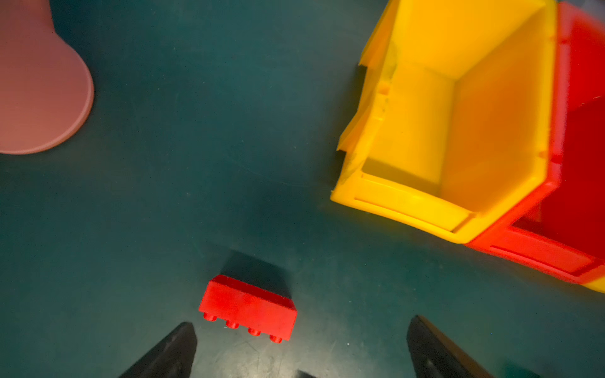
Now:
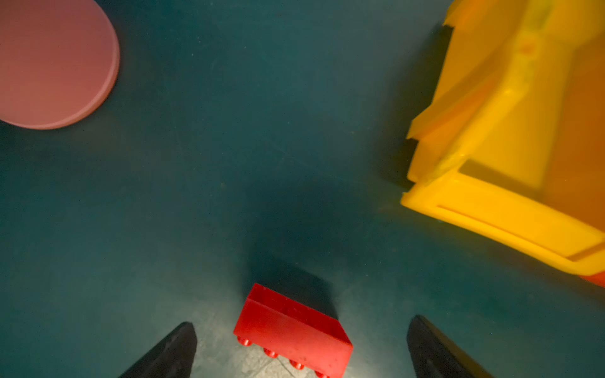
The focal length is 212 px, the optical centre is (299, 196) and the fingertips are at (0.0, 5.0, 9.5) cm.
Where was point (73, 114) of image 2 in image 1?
[50, 141]
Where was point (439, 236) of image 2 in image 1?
[368, 224]
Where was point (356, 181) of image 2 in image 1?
[299, 185]
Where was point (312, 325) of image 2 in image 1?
[263, 298]
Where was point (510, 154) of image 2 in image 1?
[415, 158]
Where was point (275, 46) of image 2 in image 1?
[229, 80]
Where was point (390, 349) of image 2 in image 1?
[335, 319]
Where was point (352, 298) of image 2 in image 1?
[302, 280]
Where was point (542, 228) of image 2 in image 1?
[429, 210]
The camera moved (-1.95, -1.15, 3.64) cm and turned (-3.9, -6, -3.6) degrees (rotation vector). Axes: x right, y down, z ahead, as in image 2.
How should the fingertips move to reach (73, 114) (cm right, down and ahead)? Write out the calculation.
In image 1: (50, 141)
Lens distortion: small
Corrected for the turn = (50, 141) rotated by (3.9, 6, 3.6) degrees = (97, 118)
Parallax in x = 97 − 73 = 24 px
Pixels from centre = 97 − 299 = -202 px
Depth = (focal length × move right − pixels from centre × move ahead) / parallax = (212 × (-1.95) − (-202) × 3.64) / 24 = (-413.4 − (-735.28)) / 24 = 321.88 / 24 = 13.4 cm
Right of the camera ≈ -14.4 cm
Down from the camera ≈ -4.9 cm
From the fingertips = (right, down, depth) − fingertips = (-14.4, -4.9, 13.4) − (0.0, 5.0, 9.5) = (-14.4, -9.9, 3.9) cm
Between the fingers? no
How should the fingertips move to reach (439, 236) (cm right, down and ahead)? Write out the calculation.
In image 1: (368, 224)
Lens distortion: small
Corrected for the turn = (368, 224) rotated by (3.9, 6, 3.6) degrees = (391, 215)
Parallax in x = 391 − 439 = -48 px
Pixels from centre = 391 − 299 = 92 px
Depth = (focal length × move right − pixels from centre × move ahead) / parallax = (212 × (-1.95) − 92 × 3.64) / (-48) = (-413.4 − 334.88) / (-48) = -748.28 / (-48) = 15.6 cm
Right of the camera ≈ 10.3 cm
Down from the camera ≈ 2.7 cm
From the fingertips = (right, down, depth) − fingertips = (10.3, 2.7, 15.6) − (0.0, 5.0, 9.5) = (10.3, -2.3, 6.1) cm
Between the fingers? no
